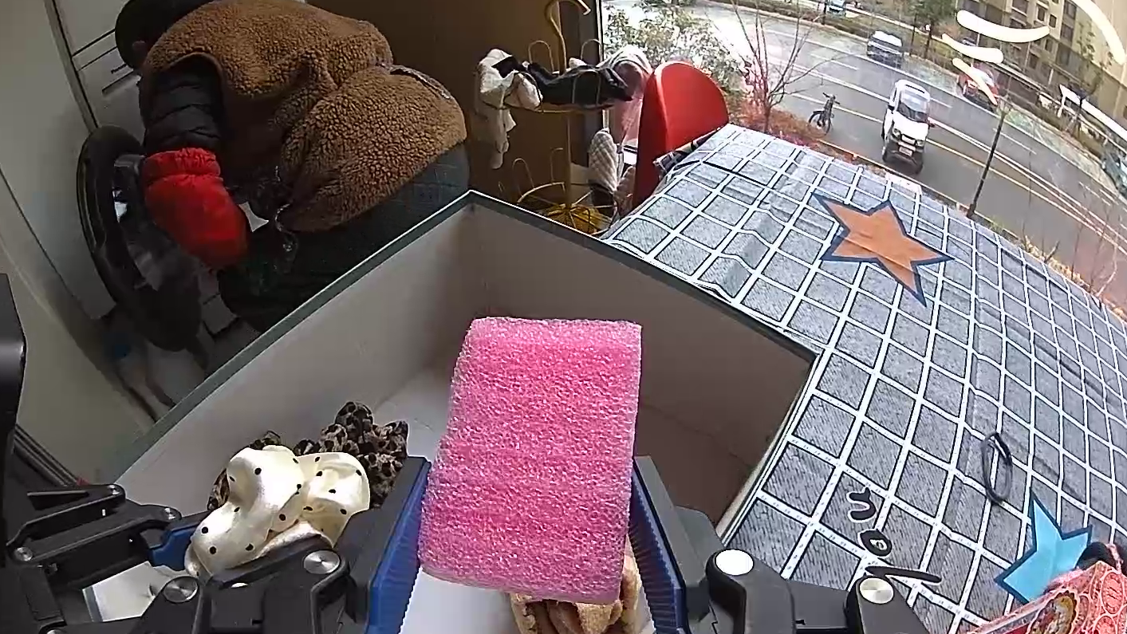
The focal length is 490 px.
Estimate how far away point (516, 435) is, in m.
0.111
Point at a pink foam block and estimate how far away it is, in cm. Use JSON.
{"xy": [525, 506], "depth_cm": 10.1}
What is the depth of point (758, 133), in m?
0.517
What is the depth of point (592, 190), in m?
1.230
